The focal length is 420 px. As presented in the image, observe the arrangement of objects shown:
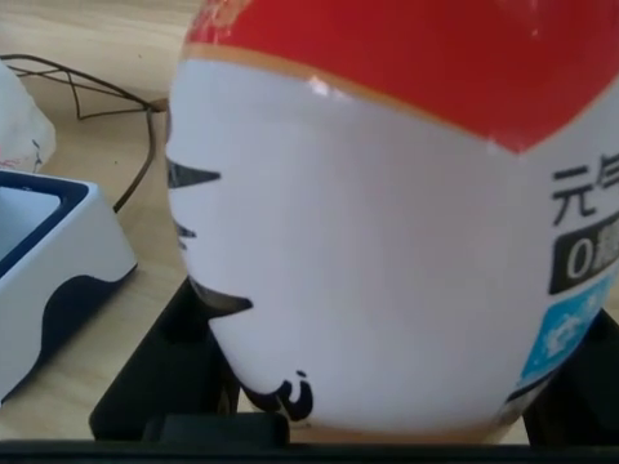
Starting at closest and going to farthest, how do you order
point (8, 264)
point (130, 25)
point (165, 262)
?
point (8, 264)
point (165, 262)
point (130, 25)

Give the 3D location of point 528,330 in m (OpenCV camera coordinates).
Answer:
(0.032, 0.014, 0.059)

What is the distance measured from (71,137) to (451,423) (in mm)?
510

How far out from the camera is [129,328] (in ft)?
0.839

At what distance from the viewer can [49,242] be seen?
0.732ft

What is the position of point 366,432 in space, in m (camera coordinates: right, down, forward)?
(0.009, 0.033, 0.069)

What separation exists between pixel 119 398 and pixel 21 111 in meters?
0.414

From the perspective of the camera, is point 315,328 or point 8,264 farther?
point 8,264

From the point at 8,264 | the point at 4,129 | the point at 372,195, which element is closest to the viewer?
the point at 372,195

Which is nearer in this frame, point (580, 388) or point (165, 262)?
point (580, 388)

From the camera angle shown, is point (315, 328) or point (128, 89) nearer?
point (315, 328)

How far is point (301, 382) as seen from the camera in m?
0.067

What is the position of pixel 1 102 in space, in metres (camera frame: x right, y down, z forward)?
(-0.258, -0.109, 0.374)

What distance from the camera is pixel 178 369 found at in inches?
3.01

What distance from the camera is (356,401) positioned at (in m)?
0.066

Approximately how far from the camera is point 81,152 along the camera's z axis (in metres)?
0.440

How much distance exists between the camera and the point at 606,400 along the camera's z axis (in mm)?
65

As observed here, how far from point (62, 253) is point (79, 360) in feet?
0.197

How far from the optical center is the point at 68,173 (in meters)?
0.409

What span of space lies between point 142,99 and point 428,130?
0.569 m

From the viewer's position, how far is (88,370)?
235 mm

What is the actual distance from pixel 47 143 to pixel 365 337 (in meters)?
0.441

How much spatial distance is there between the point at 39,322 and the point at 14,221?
0.192 feet
